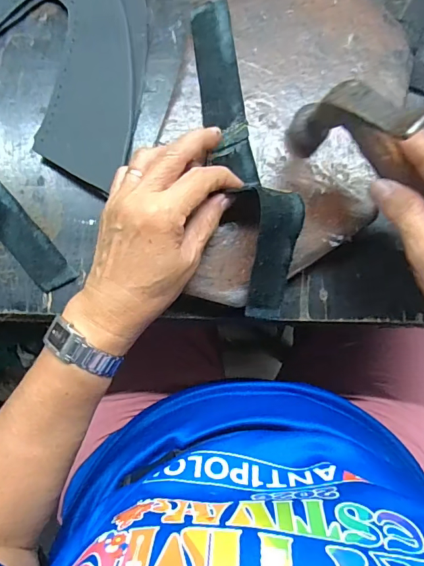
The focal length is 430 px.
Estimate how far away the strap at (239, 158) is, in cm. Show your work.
Opposite edges: (208, 2), (279, 315)
True size: about 23.9 cm
Apparent size = sqrt((279 - 208)^2 + (315 - 2)^2) = 321 px
Distance = focal length * true size / apparent size = 430 * 23.9 / 321 = 32.0 cm
